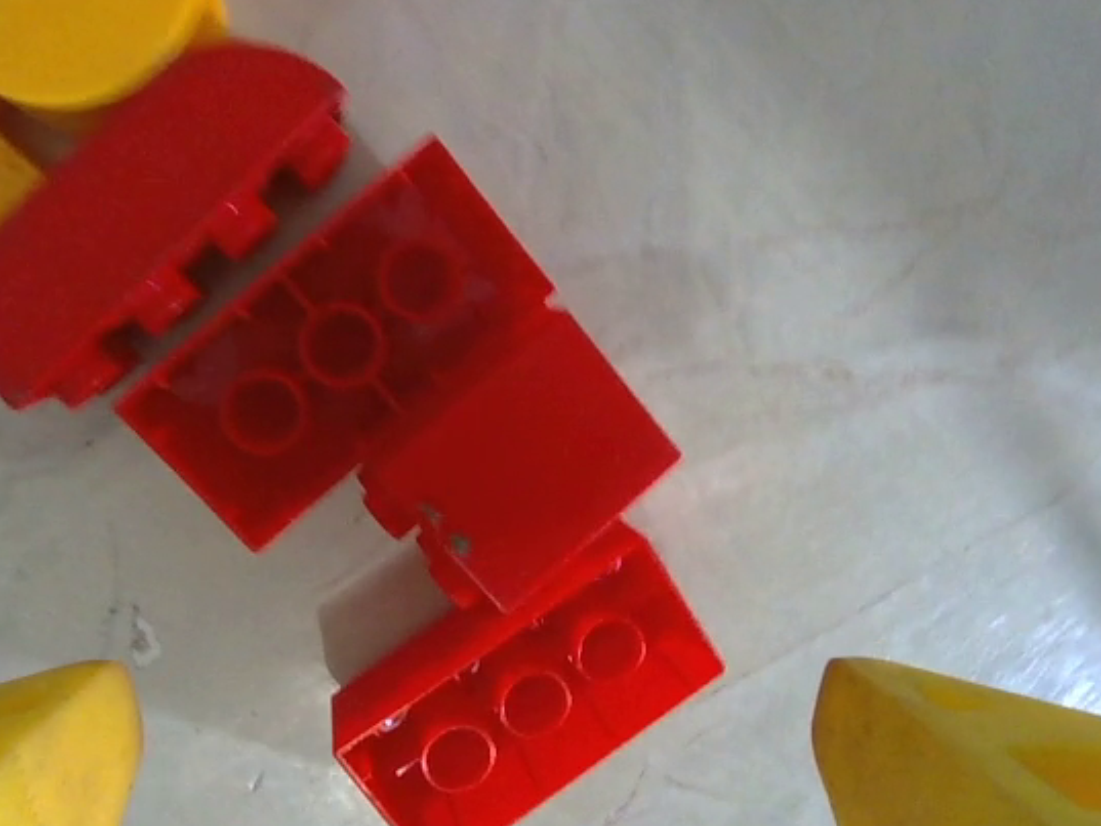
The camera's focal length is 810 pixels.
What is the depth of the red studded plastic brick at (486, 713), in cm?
13.6
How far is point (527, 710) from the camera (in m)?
0.141
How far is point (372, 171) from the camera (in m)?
0.143
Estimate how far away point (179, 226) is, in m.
0.109
